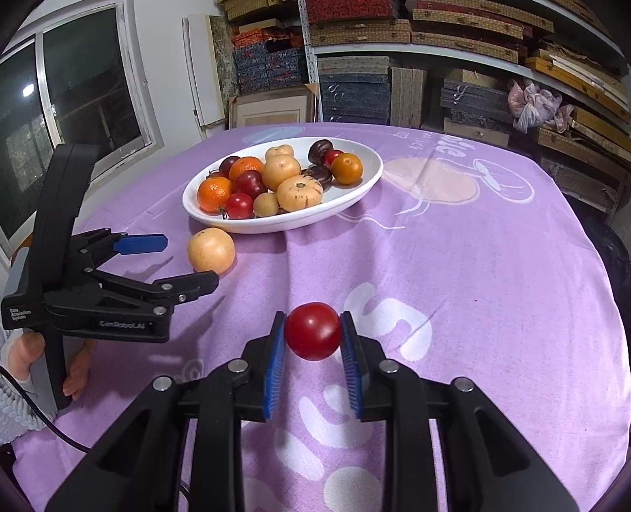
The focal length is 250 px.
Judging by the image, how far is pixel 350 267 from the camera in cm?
21.1

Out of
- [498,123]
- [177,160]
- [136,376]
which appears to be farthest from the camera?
[498,123]

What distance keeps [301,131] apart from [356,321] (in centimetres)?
55.1

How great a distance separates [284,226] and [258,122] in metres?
1.439

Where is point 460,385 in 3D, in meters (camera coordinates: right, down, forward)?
(0.045, 0.040, 0.060)

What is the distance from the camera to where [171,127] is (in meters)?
1.181

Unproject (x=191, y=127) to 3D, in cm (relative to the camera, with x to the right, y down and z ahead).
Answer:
(-78.7, -82.0, 129.4)

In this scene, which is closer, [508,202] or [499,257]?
[499,257]

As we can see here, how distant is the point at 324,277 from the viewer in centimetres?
20.6

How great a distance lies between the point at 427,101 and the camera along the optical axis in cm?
103.5

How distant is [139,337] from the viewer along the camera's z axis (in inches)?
4.03

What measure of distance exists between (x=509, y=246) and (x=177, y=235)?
39.2 cm

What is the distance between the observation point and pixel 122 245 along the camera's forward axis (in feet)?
0.583

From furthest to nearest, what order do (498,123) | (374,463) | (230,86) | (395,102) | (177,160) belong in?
(230,86) > (395,102) > (498,123) > (177,160) > (374,463)

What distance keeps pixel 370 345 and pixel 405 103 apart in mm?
1349

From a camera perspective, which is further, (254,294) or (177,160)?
(177,160)

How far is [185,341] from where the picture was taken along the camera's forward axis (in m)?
0.169

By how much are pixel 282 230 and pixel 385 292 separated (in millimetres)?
110

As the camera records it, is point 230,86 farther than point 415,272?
Yes

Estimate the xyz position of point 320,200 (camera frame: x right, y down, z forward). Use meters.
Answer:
(0.005, -0.057, 0.250)

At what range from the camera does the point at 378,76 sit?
3.318 ft

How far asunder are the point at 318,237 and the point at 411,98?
3.979 ft

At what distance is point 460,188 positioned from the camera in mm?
301
